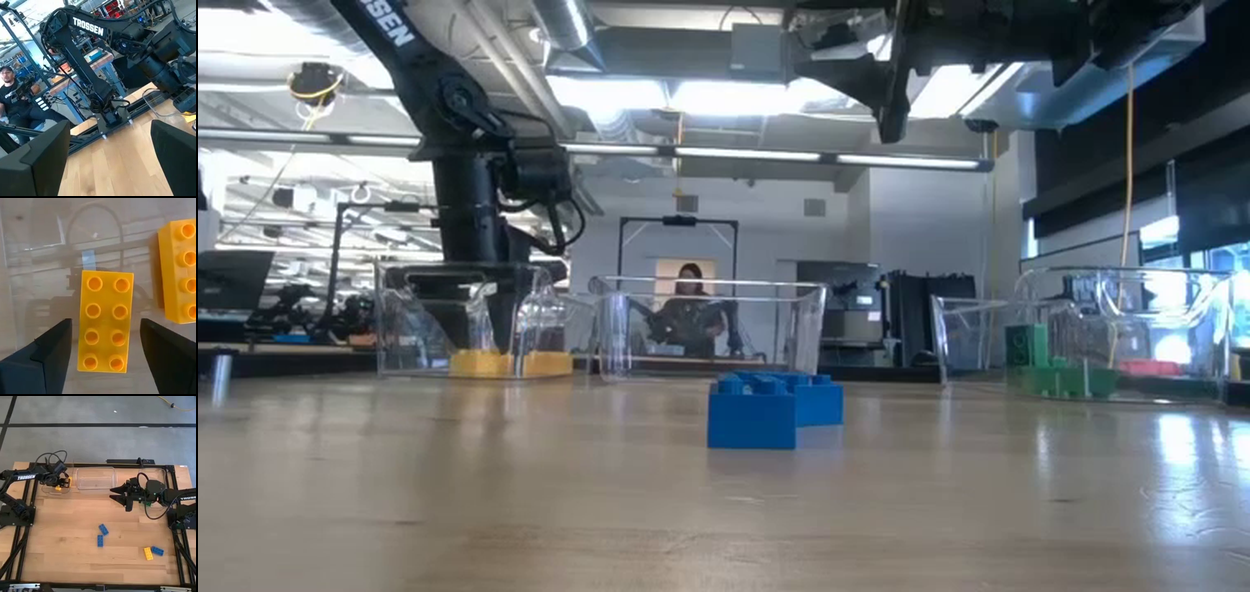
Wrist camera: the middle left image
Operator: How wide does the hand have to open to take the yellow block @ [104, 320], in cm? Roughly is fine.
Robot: ~3 cm
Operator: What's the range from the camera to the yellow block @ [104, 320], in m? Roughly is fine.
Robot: ~0.11 m
